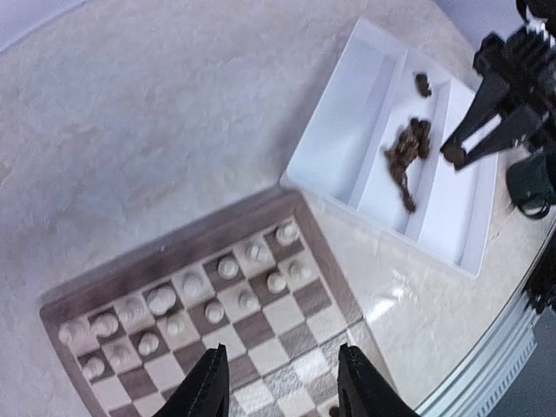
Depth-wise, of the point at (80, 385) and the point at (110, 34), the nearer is the point at (80, 385).
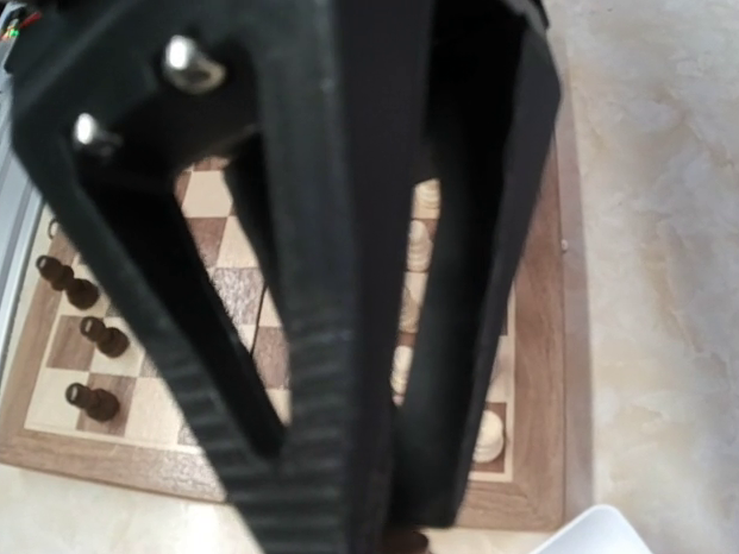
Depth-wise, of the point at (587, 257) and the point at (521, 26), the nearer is the point at (521, 26).
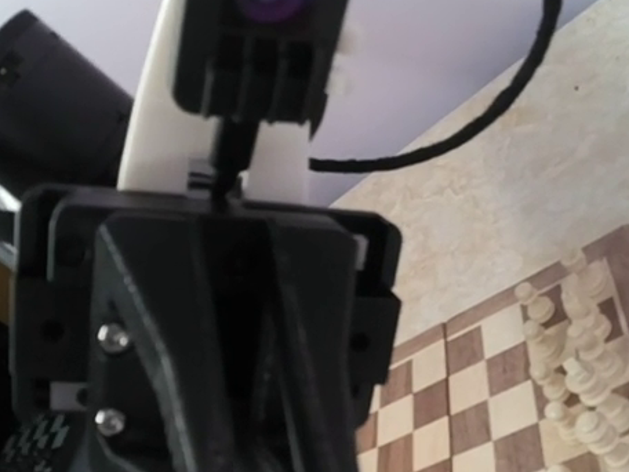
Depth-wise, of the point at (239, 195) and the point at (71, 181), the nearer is the point at (239, 195).
